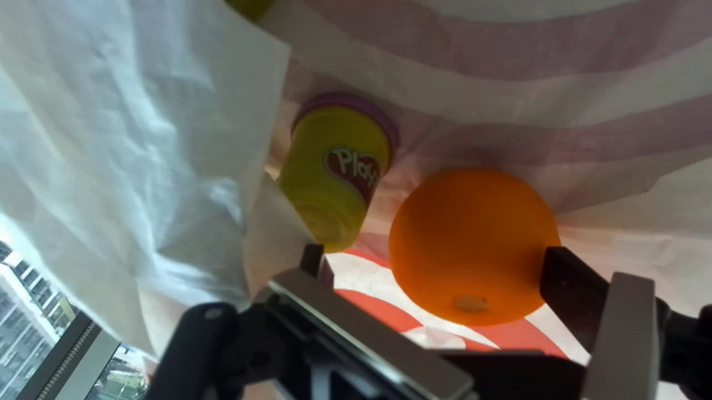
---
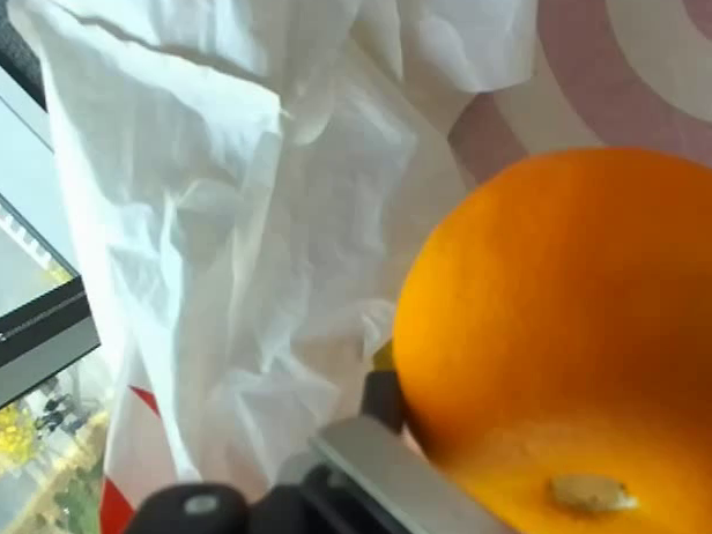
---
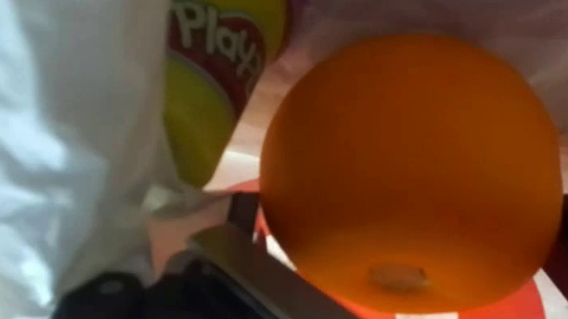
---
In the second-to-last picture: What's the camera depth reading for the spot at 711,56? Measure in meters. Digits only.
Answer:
0.24
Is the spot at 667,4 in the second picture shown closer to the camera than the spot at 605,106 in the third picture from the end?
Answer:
No
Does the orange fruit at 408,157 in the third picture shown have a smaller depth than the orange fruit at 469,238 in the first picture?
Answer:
Yes
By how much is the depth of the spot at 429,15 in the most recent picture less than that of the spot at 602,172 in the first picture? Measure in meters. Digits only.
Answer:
0.03
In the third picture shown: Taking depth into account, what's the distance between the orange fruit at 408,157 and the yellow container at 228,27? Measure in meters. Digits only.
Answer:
0.05
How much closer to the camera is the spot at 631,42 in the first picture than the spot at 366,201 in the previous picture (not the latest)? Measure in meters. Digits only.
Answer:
0.14
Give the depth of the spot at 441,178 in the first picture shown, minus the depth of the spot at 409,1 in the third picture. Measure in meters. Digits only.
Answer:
0.04
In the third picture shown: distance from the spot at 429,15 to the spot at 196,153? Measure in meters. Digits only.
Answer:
0.07
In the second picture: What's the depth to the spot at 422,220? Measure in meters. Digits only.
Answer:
0.28
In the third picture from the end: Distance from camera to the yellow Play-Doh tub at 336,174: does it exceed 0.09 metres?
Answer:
Yes
